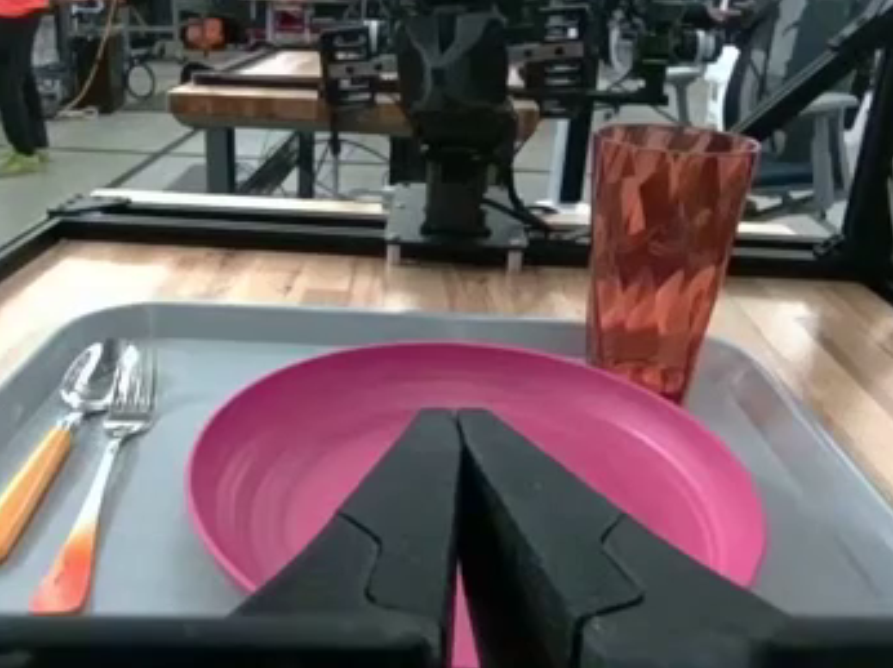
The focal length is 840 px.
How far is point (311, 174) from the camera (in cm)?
267.0
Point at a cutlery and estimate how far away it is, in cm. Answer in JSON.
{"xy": [65, 584], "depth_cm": 33.9}
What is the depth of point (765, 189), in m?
2.42
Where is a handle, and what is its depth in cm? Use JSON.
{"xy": [3, 524], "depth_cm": 37.0}
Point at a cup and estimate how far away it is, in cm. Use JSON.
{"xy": [674, 171], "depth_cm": 44.3}
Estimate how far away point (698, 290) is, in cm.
47.2
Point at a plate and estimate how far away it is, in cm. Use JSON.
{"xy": [290, 447], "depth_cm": 42.5}
